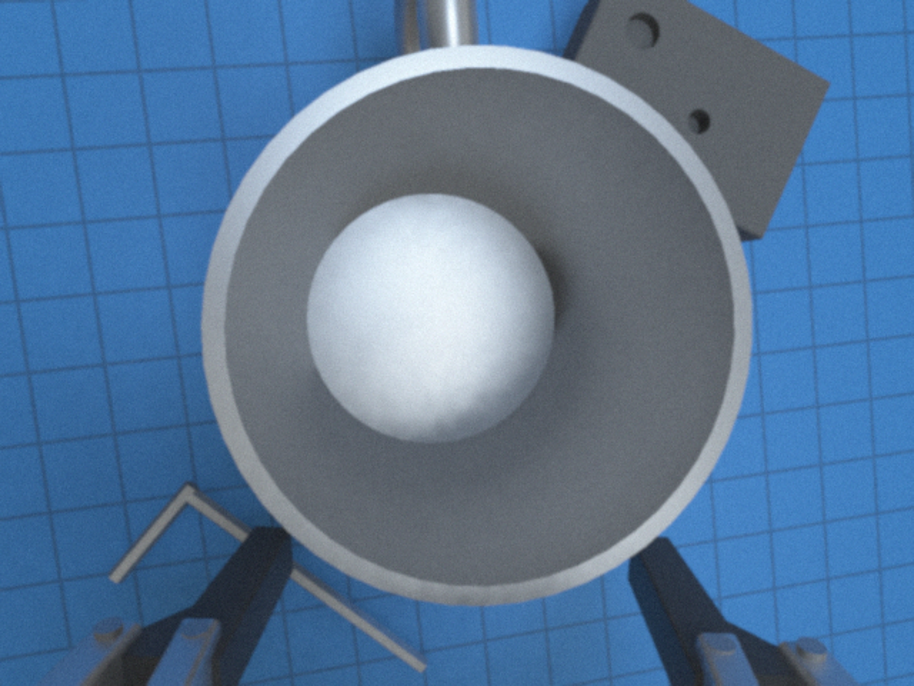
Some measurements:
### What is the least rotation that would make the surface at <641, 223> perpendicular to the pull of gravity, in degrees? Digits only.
87

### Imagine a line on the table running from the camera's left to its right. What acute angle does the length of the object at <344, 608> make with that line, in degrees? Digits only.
40

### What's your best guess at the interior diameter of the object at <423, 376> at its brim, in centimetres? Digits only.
7.7

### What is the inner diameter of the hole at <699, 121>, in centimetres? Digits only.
0.6

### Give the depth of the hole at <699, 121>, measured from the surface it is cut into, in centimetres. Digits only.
0.6

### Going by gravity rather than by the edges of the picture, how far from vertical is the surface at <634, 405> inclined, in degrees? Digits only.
3

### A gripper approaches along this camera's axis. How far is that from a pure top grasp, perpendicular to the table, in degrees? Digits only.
9

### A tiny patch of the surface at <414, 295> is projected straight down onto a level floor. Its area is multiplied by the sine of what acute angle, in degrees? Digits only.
90

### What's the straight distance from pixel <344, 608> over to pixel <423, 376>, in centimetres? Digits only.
6.7

